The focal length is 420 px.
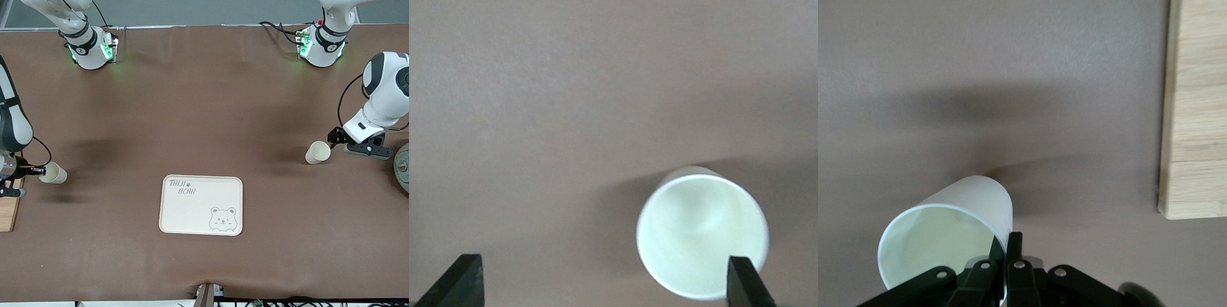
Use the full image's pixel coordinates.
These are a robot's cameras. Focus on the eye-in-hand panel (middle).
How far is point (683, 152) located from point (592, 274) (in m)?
0.13

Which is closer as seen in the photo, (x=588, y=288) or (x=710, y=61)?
(x=710, y=61)

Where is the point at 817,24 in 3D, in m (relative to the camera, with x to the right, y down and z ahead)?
(0.156, -0.099, 0.302)

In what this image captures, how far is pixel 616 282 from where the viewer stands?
35.0 centimetres

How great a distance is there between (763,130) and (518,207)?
20.6cm

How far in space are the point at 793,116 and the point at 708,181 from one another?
84 millimetres

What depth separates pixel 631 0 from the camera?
12.29 inches

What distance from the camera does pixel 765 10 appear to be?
0.30m

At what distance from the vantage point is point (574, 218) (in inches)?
13.56

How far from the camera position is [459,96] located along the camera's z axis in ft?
1.10

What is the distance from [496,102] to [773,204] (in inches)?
9.29

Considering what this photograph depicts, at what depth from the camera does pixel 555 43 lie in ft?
1.06

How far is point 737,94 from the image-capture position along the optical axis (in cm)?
31.6

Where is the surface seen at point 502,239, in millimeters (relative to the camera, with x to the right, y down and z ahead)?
(-91, 70, 353)

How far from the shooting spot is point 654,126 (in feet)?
1.07

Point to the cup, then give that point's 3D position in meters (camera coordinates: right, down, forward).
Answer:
[702, 233], at (0.070, 0.063, 0.331)

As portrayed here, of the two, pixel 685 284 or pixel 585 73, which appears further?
pixel 585 73
